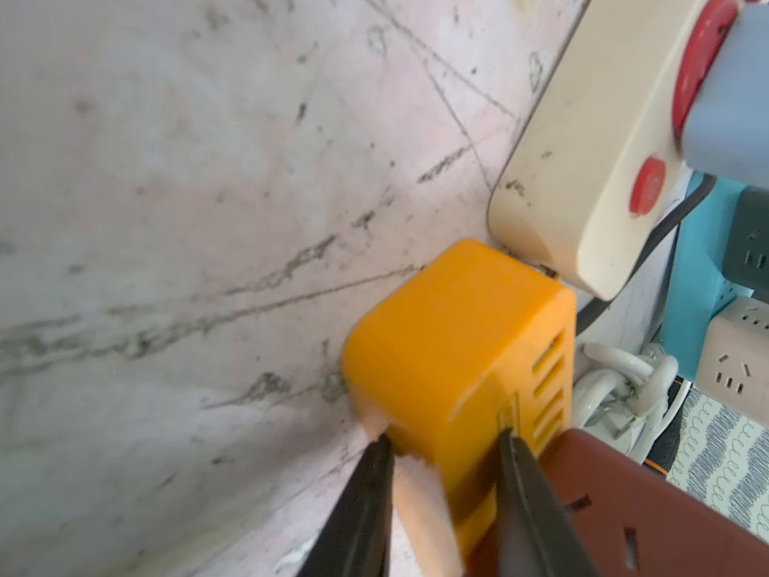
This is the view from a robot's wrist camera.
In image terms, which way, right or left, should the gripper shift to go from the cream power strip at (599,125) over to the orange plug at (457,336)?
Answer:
Left
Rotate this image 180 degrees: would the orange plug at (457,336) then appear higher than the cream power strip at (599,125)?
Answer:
Yes
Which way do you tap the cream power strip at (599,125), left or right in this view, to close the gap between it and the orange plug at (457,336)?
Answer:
Left
